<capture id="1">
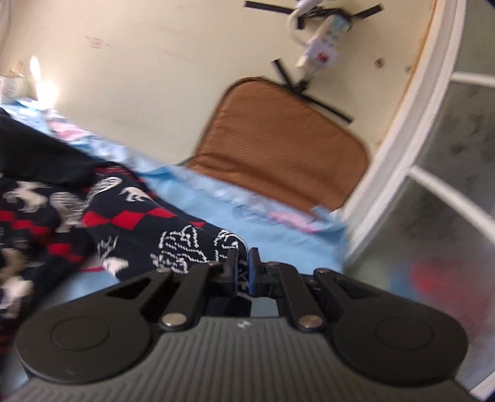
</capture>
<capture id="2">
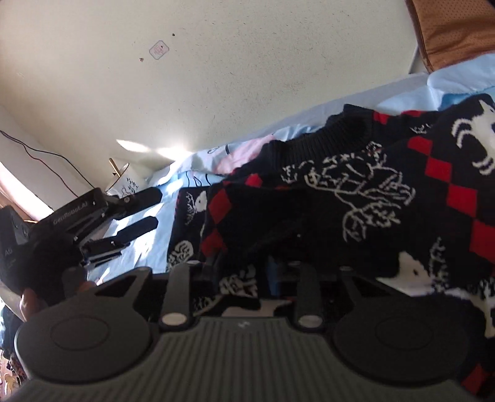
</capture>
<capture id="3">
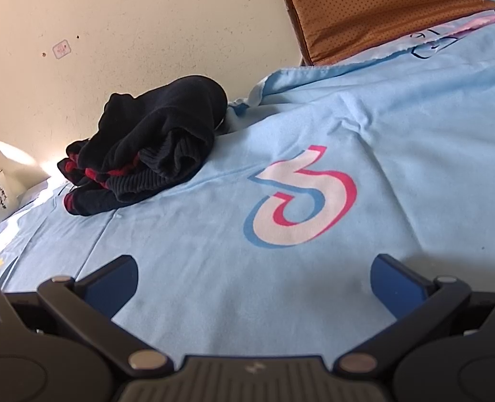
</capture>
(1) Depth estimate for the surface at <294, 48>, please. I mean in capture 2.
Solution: 23.7 centimetres.
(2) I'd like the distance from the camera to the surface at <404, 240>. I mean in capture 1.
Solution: 37.1 centimetres.
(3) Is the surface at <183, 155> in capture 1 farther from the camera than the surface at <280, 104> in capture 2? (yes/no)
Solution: Yes.
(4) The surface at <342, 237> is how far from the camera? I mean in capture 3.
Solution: 16.8 centimetres.
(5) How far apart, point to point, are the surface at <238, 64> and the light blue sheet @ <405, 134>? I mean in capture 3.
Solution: 25.9 centimetres.
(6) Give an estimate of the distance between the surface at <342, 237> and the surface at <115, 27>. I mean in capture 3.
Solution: 38.5 centimetres.
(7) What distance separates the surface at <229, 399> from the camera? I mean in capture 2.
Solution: 3.2 centimetres.
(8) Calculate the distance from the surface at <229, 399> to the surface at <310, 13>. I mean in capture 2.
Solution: 31.8 centimetres.
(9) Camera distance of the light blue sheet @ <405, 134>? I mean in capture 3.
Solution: 20.2 centimetres.
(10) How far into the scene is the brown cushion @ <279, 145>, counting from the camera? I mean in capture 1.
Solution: 40.1 centimetres.
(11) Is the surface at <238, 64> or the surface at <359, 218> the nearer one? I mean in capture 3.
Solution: The surface at <359, 218>.
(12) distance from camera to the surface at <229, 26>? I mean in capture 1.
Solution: 33.1 centimetres.
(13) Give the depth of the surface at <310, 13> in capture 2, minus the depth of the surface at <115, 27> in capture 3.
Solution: -19.3 centimetres.
